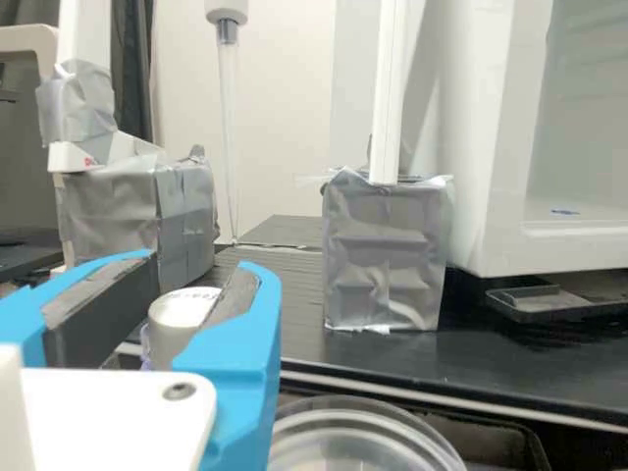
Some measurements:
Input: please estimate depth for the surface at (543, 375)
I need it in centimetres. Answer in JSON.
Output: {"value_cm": 26.7}
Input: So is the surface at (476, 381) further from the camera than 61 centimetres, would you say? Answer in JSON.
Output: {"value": false}
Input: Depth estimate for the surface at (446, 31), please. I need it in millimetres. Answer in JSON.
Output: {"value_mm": 343}
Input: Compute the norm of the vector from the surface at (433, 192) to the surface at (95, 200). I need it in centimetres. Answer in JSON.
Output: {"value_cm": 27.4}
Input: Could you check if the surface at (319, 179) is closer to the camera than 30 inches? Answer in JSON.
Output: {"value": true}
